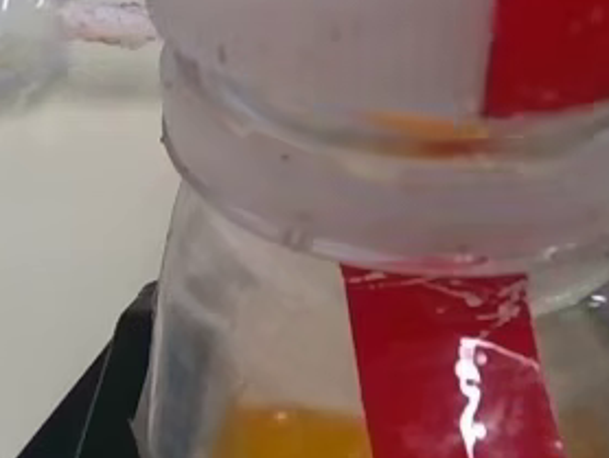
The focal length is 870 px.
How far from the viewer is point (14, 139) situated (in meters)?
0.339

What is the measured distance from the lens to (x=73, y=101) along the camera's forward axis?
35.6cm

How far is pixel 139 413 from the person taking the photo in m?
0.068

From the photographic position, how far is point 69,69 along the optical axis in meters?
0.375

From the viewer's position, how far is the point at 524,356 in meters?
0.059

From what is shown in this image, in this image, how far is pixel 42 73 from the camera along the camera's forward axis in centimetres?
35.8

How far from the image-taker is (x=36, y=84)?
0.361 meters

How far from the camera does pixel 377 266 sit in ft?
0.195

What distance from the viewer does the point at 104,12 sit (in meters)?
0.328
